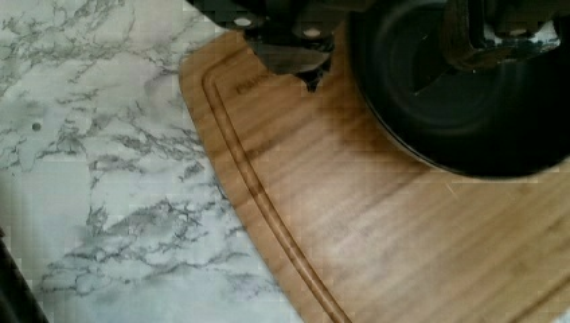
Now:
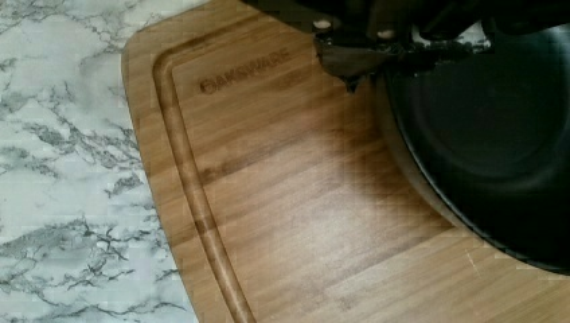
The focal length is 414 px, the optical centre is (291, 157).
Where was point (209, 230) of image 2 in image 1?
[259, 194]
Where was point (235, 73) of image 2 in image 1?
[261, 77]
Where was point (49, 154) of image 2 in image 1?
[133, 156]
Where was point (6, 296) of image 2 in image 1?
[118, 264]
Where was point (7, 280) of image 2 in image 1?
[118, 253]
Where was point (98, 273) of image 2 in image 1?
[183, 238]
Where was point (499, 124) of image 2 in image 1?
[459, 87]
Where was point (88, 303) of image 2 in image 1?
[178, 261]
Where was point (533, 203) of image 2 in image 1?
[489, 141]
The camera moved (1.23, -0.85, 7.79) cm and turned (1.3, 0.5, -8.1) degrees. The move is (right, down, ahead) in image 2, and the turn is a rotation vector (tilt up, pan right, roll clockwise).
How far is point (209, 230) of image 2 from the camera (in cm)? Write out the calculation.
Same point in image 1: (259, 194)
Lens distortion: small
Corrected for the turn = (259, 194) rotated by (-1.3, -0.5, 8.1) degrees = (250, 198)
Parallax in x = 250 - 209 = 41 px
Pixels from centre = 250 - 291 = -41 px
Depth = (focal length * move right - pixels from centre * move ahead) / parallax = (414 * 1.23 - (-41) * 7.79) / 41 = (509.22 - (-319.39)) / 41 = 828.61 / 41 = 20.2 cm
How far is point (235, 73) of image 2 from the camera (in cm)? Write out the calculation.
Same point in image 1: (261, 77)
Lens distortion: small
Corrected for the turn = (261, 77) rotated by (-1.3, -0.5, 8.1) degrees = (268, 83)
Parallax in x = 268 - 235 = 33 px
Pixels from centre = 268 - 291 = -23 px
Depth = (focal length * move right - pixels from centre * move ahead) / parallax = (414 * 1.23 - (-23) * 7.79) / 33 = (509.22 - (-179.17)) / 33 = 688.39 / 33 = 20.9 cm
